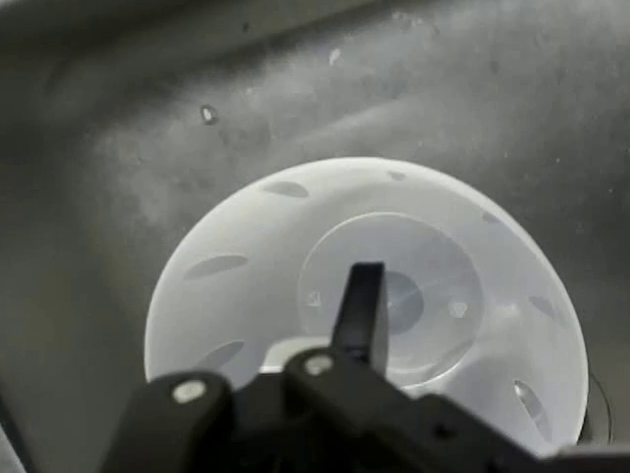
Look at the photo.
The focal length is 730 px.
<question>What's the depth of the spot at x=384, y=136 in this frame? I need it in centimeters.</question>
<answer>About 39 centimeters</answer>
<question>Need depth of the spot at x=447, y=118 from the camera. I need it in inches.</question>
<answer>About 15 inches</answer>
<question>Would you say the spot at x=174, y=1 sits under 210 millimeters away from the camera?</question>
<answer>No</answer>
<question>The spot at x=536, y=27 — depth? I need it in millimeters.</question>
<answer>About 347 millimeters</answer>
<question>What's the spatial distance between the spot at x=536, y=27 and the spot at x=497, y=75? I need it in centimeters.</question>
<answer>About 3 centimeters</answer>
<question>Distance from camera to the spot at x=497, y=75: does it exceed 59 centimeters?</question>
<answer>No</answer>
